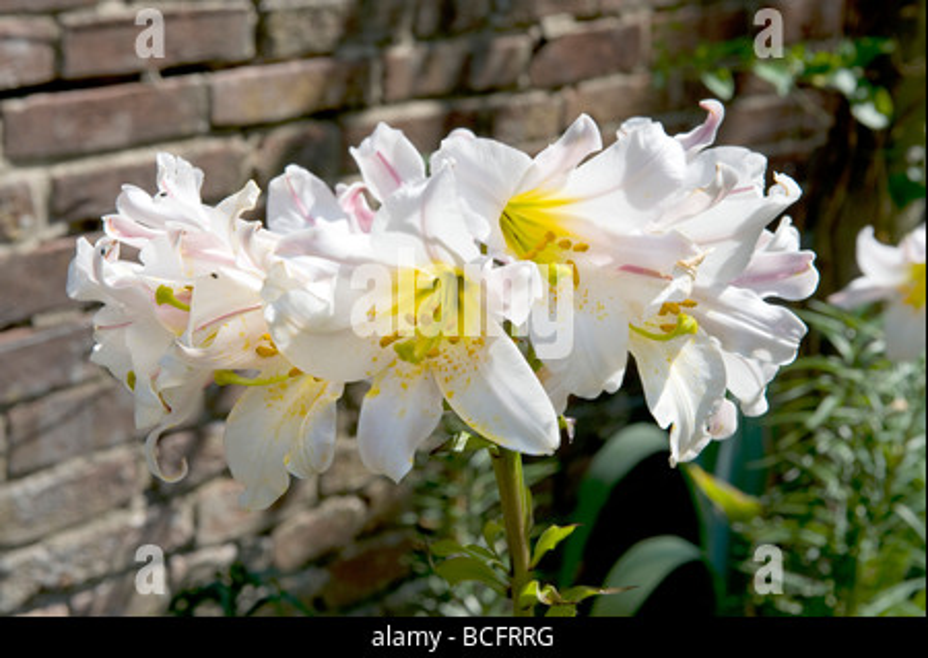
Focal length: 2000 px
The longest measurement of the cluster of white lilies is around 44cm.
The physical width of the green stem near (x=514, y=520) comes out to 2cm.
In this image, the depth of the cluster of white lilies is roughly 122cm.
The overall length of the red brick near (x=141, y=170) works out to 19cm.
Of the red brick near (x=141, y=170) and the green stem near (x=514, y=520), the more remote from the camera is the red brick.
